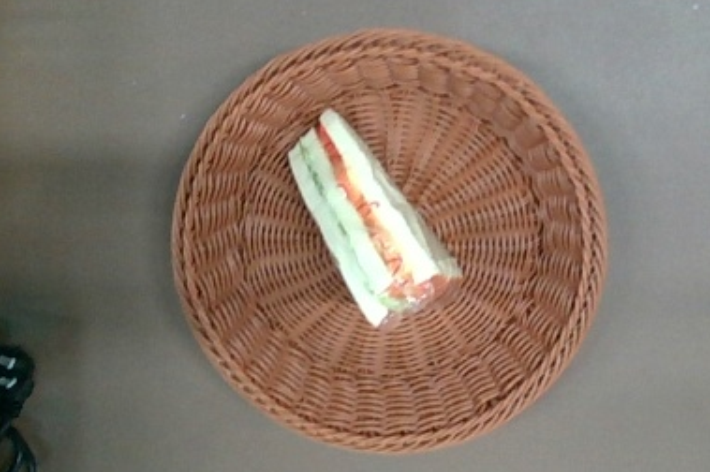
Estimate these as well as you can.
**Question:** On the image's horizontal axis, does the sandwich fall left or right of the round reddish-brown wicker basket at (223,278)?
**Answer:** Right

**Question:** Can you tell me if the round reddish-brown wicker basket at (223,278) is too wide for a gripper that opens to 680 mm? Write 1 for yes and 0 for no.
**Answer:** 0

